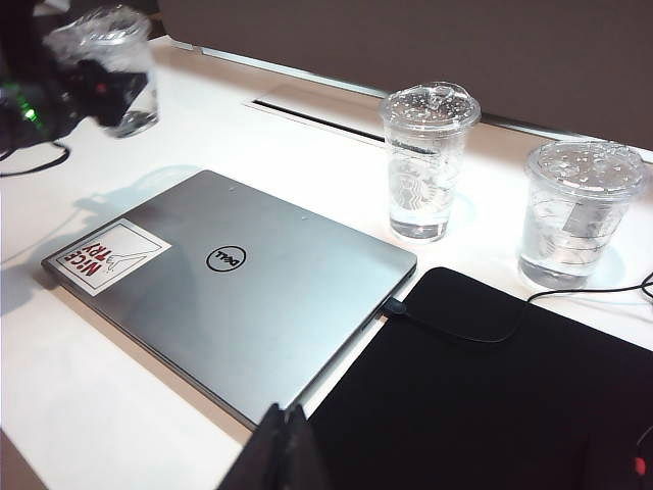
1. How far are you from the laptop? Measure from the fingertips. In millimetres, please.
341
2. How far laterally do the gripper fingers have to travel to be aligned with the coffee cup (millimetres)? Use signs: + is right.
-192
3. Tell me whether the jaws would still fall short of the coffee cup once pushed 900 mm along their axis.
no
